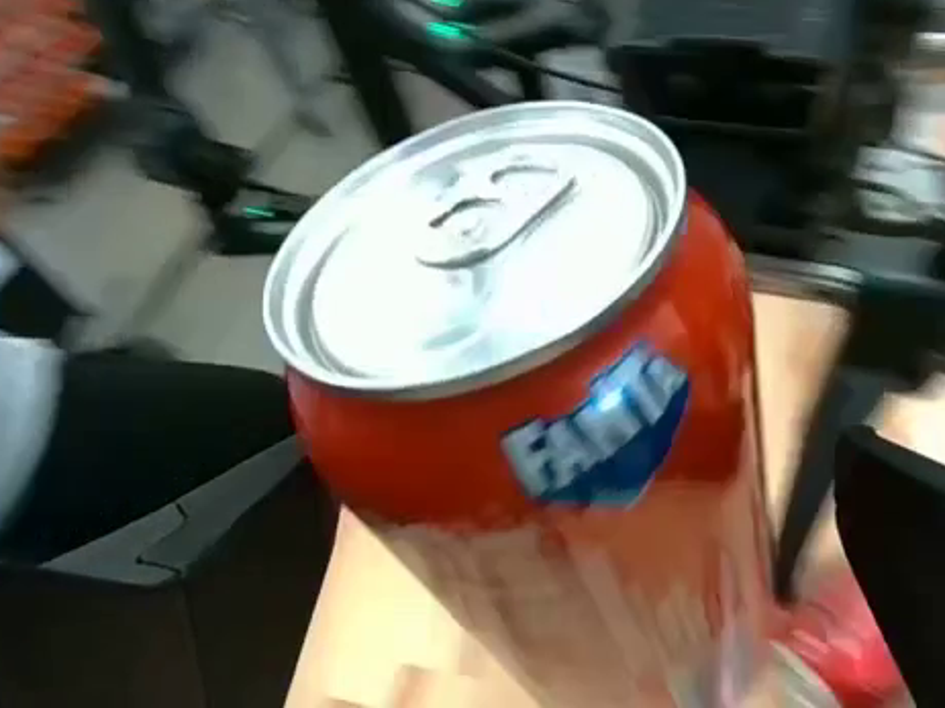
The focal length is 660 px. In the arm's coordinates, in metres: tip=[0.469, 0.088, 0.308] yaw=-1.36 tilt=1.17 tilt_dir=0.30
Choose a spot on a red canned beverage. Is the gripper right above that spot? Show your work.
Red canned beverage: pixel (509, 292)
Spot straight below the gripper: (595, 454)
Offset right in the image ≈ -0.005 m
Offset up in the image ≈ -0.004 m
Image right, in the arm's axes = (cos(yaw), sin(yaw)) = (cos(-1.36), sin(-1.36)) = (0.209, -0.978)
Image up, in the arm's axes = (-sin(yaw), cos(yaw)) = (0.978, 0.209)
Move = offset right × image right + offset up × image up = -0.005 × (0.209, -0.978) + (-0.004) × (0.978, 0.209) = (-0.005, 0.004) m
Target = tip + move = (0.469, 0.088) + (-0.005, 0.004) = (0.464, 0.092) m
Distance to move = √((-0.005)² + 0.004²) = 0.006 m
Lined up (within 0.02 m)? 0.006 < 0.02, so yes
